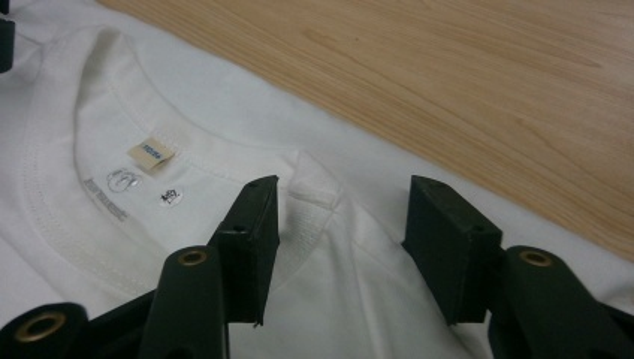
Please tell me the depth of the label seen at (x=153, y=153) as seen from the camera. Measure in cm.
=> 12.0 centimetres
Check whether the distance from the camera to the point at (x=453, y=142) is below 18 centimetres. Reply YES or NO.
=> YES
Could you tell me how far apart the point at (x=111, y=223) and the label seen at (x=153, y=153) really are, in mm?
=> 31 millimetres
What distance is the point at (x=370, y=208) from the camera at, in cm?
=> 10.4 centimetres
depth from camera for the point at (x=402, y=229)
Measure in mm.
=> 100 millimetres
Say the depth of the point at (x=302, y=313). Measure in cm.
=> 8.8 centimetres
